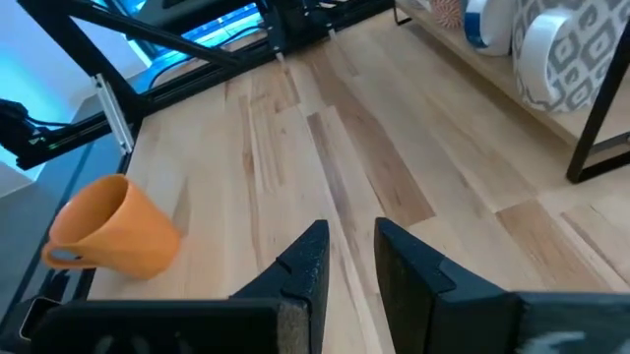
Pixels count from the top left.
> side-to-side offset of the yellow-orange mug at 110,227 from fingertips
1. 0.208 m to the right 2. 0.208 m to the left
2.
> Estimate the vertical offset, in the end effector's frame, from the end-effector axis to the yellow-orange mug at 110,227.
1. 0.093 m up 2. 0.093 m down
2.
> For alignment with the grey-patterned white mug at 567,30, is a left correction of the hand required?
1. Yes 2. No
2.
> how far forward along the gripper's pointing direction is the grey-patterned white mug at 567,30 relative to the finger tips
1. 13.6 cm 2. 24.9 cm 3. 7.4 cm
1.
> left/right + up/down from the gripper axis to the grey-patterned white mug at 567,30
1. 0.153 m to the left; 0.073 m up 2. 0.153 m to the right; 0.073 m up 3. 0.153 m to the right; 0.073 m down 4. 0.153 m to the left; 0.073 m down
2.
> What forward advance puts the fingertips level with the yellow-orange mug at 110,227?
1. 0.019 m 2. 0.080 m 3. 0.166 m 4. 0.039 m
3.
